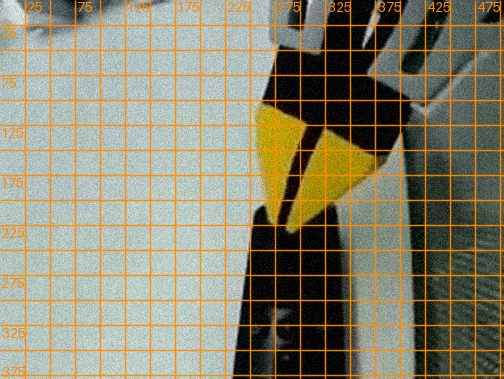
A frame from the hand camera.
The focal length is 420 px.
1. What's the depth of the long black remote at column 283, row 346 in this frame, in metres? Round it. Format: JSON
{"estimate_m": 0.13}
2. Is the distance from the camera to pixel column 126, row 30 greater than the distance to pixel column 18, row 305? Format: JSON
{"estimate": true}
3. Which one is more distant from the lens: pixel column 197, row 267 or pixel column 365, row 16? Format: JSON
{"estimate": "pixel column 197, row 267"}
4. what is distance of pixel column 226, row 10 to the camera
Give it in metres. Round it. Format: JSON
{"estimate_m": 0.50}
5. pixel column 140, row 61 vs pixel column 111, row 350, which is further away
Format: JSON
{"estimate": "pixel column 140, row 61"}
